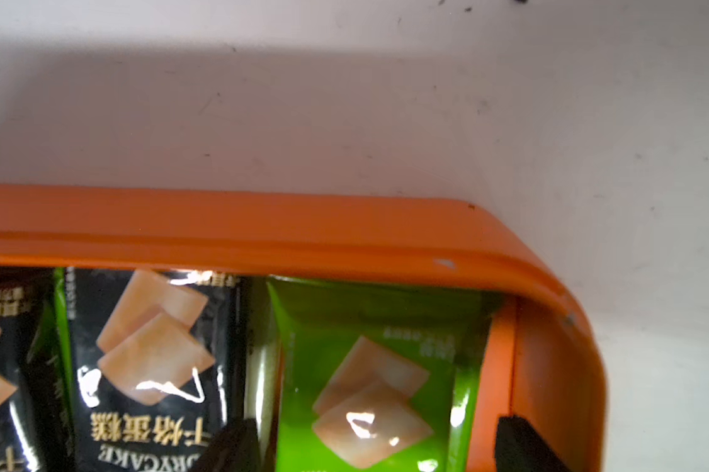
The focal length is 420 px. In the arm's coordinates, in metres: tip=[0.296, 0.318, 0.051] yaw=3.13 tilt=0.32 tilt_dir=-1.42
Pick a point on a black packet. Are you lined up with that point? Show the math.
Black packet: pixel (138, 443)
Going straight down, the gripper lands at: (375, 414)
Error right in the image: about -0.061 m
Error up in the image: about -0.011 m
Image right, in the arm's axes = (cos(yaw), sin(yaw)) = (cos(3.13), sin(3.13)) = (-1.000, 0.012)
Image up, in the arm's axes = (-sin(yaw), cos(yaw)) = (-0.012, -1.000)
Move = error right * image right + error up * image up = -0.061 * (-1.000, 0.012) + (-0.011) * (-0.012, -1.000) = (0.061, 0.010) m
Target = tip + move = (0.296, 0.318) + (0.061, 0.010) = (0.357, 0.328) m
Length of the move = sqrt(0.061^2 + 0.010^2) = 0.062 m
Lined up (within 0.02 m)? 0.062 >= 0.02, so no
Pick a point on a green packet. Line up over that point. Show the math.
Green packet: pixel (373, 341)
Going straight down, the gripper lands at: (375, 414)
Error right in the image: about -0.001 m
Error up in the image: about 0.018 m
Image right, in the arm's axes = (cos(yaw), sin(yaw)) = (cos(3.13), sin(3.13)) = (-1.000, 0.012)
Image up, in the arm's axes = (-sin(yaw), cos(yaw)) = (-0.012, -1.000)
Move = error right * image right + error up * image up = -0.001 * (-1.000, 0.012) + 0.018 * (-0.012, -1.000) = (0.001, -0.018) m
Target = tip + move = (0.296, 0.318) + (0.001, -0.018) = (0.297, 0.300) m
Length of the move = sqrt(0.001^2 + (-0.018)^2) = 0.018 m
Lined up already (within 0.02 m)? 0.018 < 0.02, so yes
